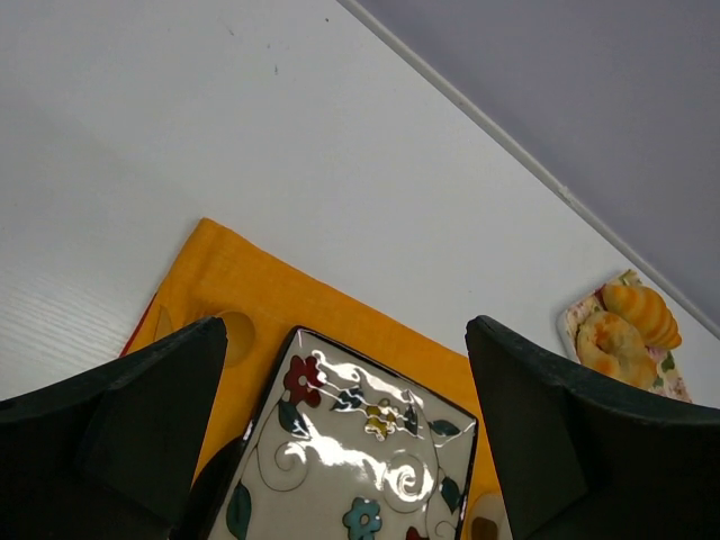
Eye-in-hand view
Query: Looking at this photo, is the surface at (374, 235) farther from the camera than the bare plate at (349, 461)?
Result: yes
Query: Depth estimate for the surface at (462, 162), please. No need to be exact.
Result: 21 inches
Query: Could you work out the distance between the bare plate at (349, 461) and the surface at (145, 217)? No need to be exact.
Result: 10 inches
